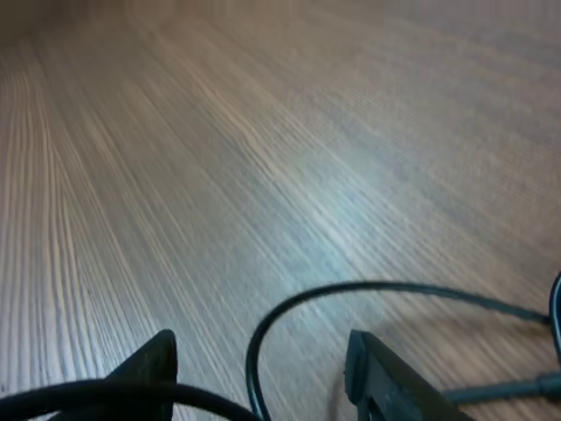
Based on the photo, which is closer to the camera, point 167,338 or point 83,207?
point 167,338

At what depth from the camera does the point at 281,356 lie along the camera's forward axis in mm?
155

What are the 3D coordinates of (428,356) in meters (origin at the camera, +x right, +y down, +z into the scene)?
(0.053, 0.052, 0.138)

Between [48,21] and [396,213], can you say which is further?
[48,21]

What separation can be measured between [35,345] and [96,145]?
153 mm

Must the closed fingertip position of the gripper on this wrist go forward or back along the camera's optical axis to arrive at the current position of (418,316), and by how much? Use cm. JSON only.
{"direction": "forward", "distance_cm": 5.1}

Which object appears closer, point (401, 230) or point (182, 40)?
point (401, 230)

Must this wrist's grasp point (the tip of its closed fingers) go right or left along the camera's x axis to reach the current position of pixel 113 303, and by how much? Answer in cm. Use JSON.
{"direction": "left", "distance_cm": 8.5}

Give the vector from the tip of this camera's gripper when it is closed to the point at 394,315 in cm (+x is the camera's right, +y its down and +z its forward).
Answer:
(4.8, 0.6, 5.4)

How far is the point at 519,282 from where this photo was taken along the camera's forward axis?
0.141 meters

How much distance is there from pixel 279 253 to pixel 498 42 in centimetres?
16.4

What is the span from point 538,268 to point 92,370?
0.198 m

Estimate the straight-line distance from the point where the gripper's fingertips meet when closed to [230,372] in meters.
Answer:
0.073

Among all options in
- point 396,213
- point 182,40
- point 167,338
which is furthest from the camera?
point 182,40

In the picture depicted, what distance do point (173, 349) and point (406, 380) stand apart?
0.052 m

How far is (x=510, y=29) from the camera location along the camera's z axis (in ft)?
0.687

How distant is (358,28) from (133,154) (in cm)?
17.7

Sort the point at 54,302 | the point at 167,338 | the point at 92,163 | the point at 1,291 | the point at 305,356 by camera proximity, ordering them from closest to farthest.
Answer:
1. the point at 167,338
2. the point at 305,356
3. the point at 54,302
4. the point at 1,291
5. the point at 92,163

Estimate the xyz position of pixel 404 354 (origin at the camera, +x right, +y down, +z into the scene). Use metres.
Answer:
(0.046, 0.053, 0.140)

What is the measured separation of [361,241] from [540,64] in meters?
0.128

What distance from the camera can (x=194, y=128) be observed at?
257 mm

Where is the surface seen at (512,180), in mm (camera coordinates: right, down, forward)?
(98, -13, 163)

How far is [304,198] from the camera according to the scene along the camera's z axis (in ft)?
0.636

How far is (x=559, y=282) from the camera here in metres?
0.130

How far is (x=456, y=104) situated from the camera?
0.194 metres

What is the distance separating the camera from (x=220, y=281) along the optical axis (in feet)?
0.602

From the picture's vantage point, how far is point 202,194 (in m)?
0.220
